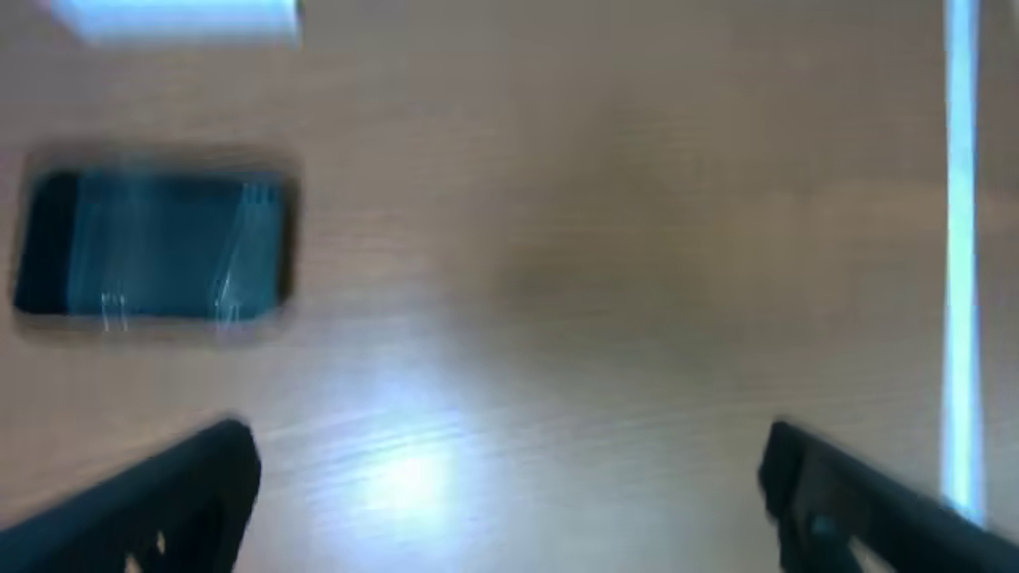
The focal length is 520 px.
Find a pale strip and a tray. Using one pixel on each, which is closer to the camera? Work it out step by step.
Pale strip: pixel (960, 239), depth ≈ 48.3 cm
Tray: pixel (155, 242), depth ≈ 41.7 cm
Depths: 41.7 < 48.3
Closer to the camera: tray
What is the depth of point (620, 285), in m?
0.45
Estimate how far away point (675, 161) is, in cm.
46.9
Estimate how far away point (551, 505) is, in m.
0.41
